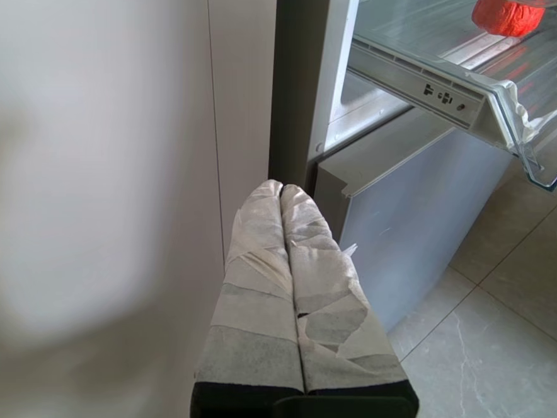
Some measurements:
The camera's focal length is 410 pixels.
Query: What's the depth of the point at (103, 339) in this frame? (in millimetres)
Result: 424 millimetres.
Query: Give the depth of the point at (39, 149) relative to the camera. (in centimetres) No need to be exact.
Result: 25 centimetres.
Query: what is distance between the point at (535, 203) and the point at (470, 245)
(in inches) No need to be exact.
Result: 14 inches.
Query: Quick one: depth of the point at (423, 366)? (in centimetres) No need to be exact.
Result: 117 centimetres.
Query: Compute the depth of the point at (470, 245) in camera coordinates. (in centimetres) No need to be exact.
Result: 145 centimetres.
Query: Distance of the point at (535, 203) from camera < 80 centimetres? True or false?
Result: False.
